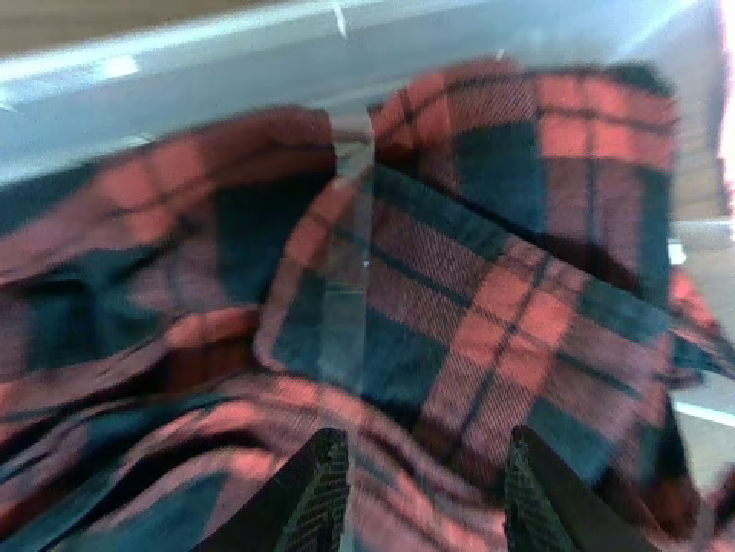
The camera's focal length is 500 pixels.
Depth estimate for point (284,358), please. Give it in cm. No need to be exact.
16

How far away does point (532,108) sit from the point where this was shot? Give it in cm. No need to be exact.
16

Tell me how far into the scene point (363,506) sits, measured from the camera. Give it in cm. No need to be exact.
14

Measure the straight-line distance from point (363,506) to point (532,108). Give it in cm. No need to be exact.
14

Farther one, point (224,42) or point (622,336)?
point (224,42)

